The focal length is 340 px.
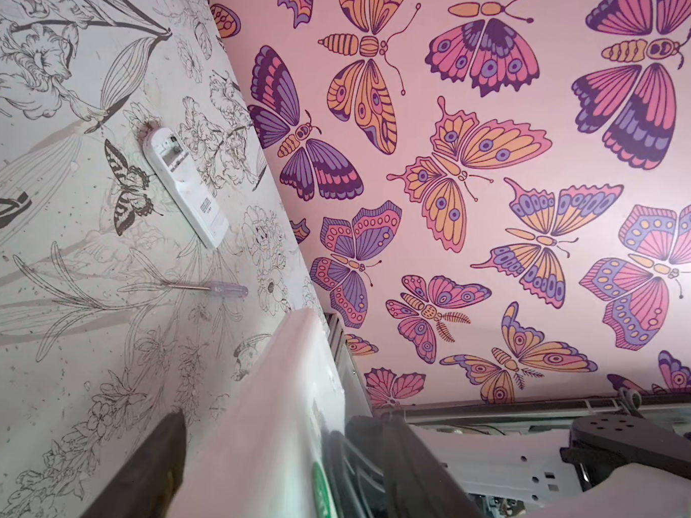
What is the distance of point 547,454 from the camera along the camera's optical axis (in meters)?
0.39

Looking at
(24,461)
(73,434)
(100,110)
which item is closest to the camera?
(24,461)

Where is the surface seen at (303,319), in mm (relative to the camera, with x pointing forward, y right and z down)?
(152, -20, 25)

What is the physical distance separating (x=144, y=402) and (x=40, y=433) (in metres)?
0.09

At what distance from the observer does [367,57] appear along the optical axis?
2.014 ft

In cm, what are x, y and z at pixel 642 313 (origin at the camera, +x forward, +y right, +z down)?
(73.2, 52.1, 8.8)

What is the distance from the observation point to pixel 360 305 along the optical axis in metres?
0.81

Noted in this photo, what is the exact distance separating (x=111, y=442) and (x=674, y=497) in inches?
16.00

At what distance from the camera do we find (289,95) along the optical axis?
0.65 meters

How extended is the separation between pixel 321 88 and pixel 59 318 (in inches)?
22.41

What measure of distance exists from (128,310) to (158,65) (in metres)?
0.30

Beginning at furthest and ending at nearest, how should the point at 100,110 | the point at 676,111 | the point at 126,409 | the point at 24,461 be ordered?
1. the point at 676,111
2. the point at 100,110
3. the point at 126,409
4. the point at 24,461

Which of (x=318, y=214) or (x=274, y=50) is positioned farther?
(x=318, y=214)

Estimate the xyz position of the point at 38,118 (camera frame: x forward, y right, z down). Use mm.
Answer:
(236, -254, -109)

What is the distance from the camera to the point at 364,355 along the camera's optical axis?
86.9cm

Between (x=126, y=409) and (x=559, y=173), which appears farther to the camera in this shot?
(x=559, y=173)

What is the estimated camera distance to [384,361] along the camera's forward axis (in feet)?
2.84

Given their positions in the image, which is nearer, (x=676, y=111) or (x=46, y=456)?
(x=46, y=456)

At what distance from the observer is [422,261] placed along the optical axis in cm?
74.9

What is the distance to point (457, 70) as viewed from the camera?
0.61 m

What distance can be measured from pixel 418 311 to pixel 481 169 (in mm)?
304

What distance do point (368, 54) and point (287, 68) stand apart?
154mm

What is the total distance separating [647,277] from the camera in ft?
2.31
